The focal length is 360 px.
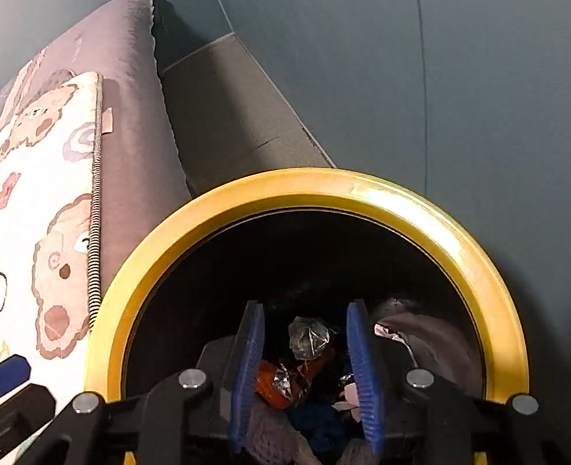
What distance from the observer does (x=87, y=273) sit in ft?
1.024

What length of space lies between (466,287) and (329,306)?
199mm

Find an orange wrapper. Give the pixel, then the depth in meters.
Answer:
[271, 384], 0.322 meters

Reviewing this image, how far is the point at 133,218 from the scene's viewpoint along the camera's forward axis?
0.409 metres

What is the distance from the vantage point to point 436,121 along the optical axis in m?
0.310

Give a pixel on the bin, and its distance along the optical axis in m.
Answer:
[421, 206], 0.201 m

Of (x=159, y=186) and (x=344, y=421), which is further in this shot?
(x=159, y=186)

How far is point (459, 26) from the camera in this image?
7.76 inches

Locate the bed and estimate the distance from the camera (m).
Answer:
[7, 214], 0.426 m

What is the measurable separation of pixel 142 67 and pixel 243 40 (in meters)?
0.725

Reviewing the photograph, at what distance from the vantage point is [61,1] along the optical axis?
1091mm

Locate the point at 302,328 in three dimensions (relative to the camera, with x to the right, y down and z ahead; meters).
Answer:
(0.018, 0.105, 0.382)

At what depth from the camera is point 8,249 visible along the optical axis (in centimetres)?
38.1

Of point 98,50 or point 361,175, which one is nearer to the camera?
point 361,175

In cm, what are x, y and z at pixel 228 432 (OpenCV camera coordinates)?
(-1.3, 4.2, 6.6)

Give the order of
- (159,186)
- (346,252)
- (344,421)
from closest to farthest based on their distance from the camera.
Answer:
(346,252) < (344,421) < (159,186)

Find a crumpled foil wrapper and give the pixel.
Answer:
(308,336)

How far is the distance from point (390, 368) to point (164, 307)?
21.2cm

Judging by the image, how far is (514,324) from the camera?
152 millimetres

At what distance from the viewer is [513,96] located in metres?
0.186

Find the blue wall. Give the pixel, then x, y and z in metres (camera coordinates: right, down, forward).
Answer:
(565, 47), at (0.143, -0.094, 0.121)

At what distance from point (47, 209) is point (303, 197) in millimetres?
350
